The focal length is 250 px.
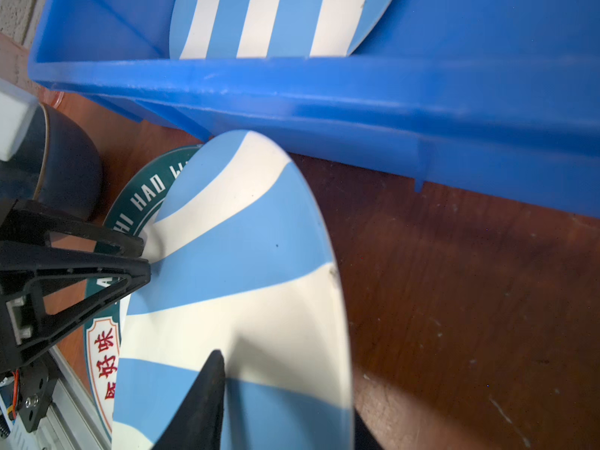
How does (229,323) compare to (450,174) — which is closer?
(229,323)

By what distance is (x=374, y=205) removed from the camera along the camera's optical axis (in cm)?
15.3

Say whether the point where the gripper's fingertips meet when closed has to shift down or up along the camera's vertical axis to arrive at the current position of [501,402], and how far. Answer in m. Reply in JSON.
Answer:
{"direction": "down", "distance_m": 0.023}

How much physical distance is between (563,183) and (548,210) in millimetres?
37

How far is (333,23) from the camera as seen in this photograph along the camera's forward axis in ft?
0.53

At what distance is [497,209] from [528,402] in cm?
7.7

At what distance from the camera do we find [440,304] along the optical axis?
13.6 cm

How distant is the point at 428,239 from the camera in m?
0.14

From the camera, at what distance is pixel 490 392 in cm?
12.6

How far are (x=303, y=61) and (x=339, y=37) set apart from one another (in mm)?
115

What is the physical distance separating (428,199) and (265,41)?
149 mm

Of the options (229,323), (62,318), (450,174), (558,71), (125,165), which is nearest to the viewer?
(558,71)

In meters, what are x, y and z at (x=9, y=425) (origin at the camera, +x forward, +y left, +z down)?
(0.277, 0.371, 0.241)

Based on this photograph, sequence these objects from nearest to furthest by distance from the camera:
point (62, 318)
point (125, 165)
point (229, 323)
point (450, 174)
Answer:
point (229, 323) → point (450, 174) → point (62, 318) → point (125, 165)

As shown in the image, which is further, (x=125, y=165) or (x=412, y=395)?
(x=125, y=165)

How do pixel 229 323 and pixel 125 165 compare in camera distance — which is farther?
pixel 125 165

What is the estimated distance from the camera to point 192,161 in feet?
0.49

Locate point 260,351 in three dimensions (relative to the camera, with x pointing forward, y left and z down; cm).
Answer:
(8.5, 1.4, 4.0)

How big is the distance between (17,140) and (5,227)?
1.91 inches

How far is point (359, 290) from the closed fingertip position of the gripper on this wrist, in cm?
7.5

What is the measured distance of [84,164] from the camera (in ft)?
0.73

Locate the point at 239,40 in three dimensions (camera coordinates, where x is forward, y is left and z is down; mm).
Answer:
(188, 47, -134)

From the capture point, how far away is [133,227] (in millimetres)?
195

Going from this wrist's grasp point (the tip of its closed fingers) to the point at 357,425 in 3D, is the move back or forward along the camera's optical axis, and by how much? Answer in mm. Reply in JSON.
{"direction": "back", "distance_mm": 30}

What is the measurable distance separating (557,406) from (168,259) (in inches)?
7.65

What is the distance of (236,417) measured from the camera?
84mm

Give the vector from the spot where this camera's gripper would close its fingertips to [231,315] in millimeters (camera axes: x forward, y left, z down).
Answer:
(6, 13, -14)
